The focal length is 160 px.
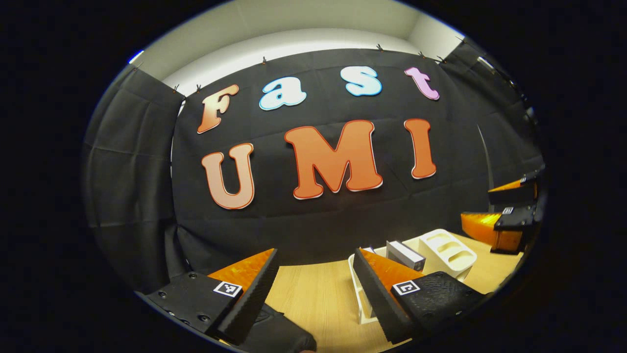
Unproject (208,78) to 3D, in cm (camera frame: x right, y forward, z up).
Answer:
(-69.2, 64.9, 77.1)

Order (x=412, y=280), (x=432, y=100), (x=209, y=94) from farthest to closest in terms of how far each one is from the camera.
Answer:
(x=209, y=94) → (x=432, y=100) → (x=412, y=280)

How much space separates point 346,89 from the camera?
58.6 cm

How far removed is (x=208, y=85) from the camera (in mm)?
650

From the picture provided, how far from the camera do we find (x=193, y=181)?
26.52 inches

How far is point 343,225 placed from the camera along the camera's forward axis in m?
0.620

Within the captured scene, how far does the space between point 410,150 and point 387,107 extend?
9.38 inches

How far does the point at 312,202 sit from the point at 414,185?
0.449 m

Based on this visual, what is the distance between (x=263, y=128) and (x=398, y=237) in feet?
2.721

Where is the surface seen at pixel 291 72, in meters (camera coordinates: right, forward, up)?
(-0.108, 0.604, 0.607)

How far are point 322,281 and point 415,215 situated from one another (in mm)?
522

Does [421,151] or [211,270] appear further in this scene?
[211,270]

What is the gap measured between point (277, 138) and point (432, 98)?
0.857m

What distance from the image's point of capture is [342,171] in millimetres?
595

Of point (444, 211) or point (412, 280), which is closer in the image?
point (412, 280)

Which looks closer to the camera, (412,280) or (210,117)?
(412,280)

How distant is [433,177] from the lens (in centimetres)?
57.0

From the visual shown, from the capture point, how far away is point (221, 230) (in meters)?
0.668

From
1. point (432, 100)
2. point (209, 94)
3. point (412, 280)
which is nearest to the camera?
point (412, 280)

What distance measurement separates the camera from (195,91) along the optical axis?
2.162ft

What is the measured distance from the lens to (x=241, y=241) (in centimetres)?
66.4

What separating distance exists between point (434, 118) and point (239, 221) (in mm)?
1121

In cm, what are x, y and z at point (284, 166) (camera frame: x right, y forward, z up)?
(-11.2, 61.7, 6.2)
